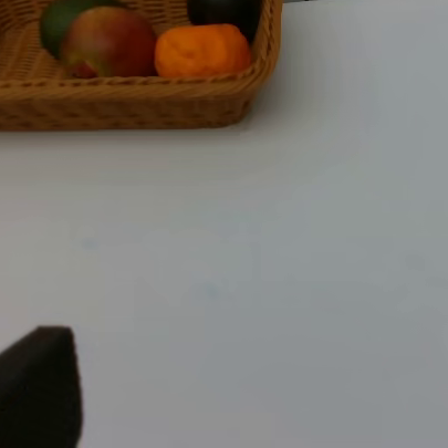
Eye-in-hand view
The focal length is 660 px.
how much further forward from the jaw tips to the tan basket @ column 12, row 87 roughly 14.9 inches
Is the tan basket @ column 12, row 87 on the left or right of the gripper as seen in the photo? left
